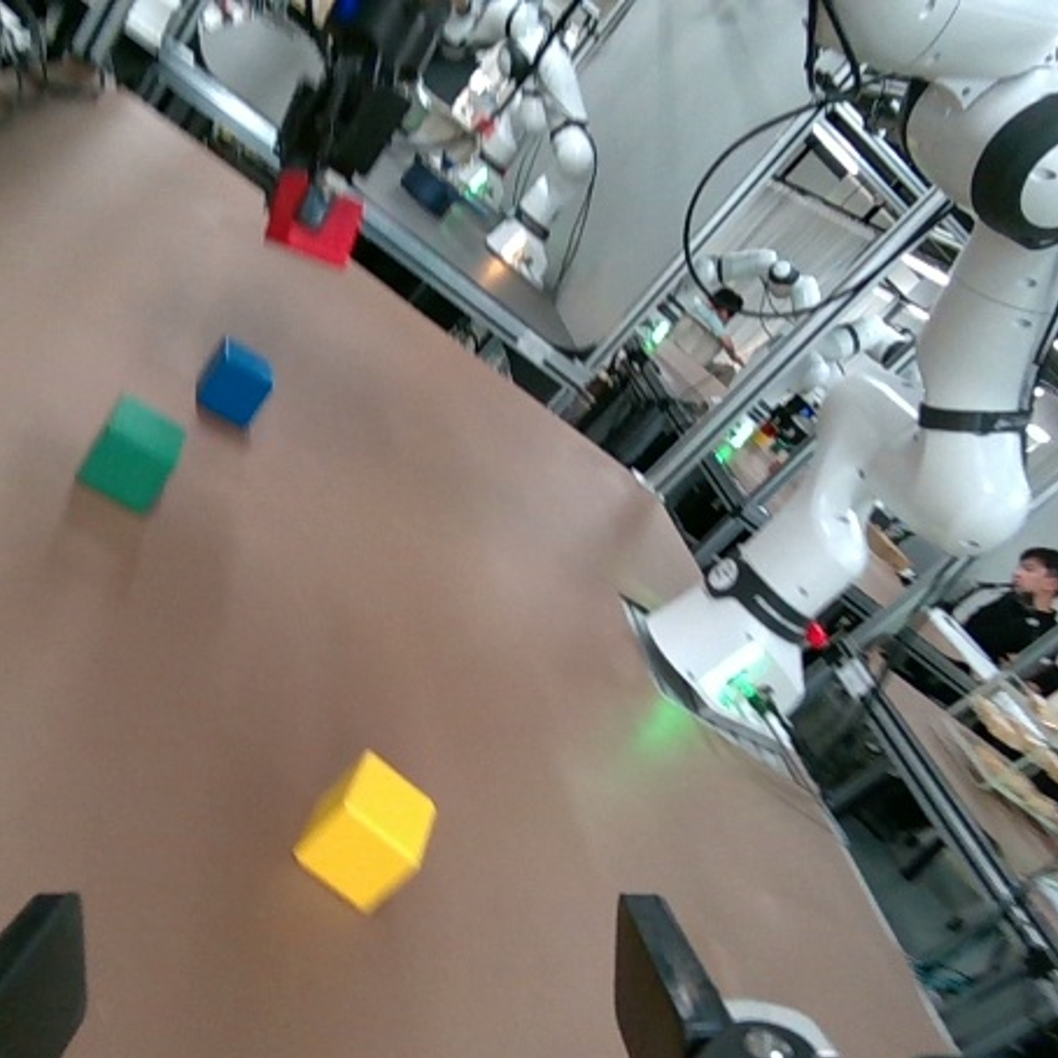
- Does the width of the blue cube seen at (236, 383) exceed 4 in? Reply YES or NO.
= NO.
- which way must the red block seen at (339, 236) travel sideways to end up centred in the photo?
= right
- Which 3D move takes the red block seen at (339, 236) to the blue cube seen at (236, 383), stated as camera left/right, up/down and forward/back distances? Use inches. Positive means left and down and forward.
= [3.6, 4.4, 1.6]
